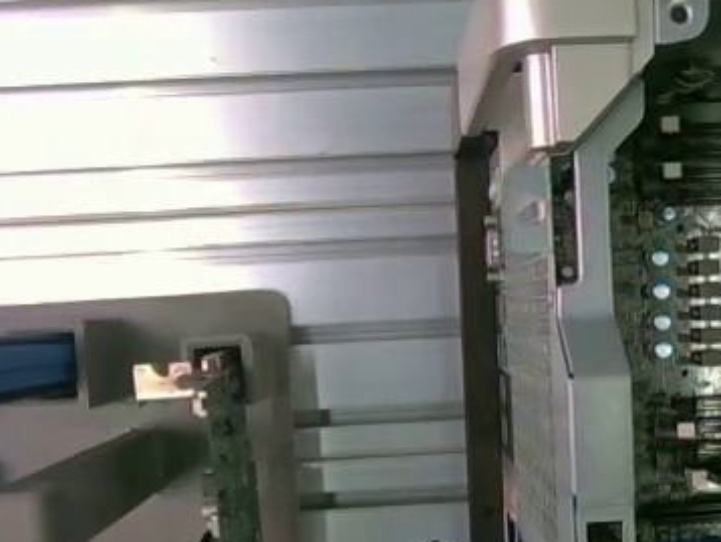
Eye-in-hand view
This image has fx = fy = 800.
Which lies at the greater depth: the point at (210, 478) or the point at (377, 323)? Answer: the point at (377, 323)
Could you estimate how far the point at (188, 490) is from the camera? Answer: 14.7 inches
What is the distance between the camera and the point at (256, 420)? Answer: 14.7 inches
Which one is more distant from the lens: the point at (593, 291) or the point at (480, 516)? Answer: the point at (480, 516)
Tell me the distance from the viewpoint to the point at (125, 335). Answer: 14.9 inches
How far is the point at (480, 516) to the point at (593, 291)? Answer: 6.7 inches
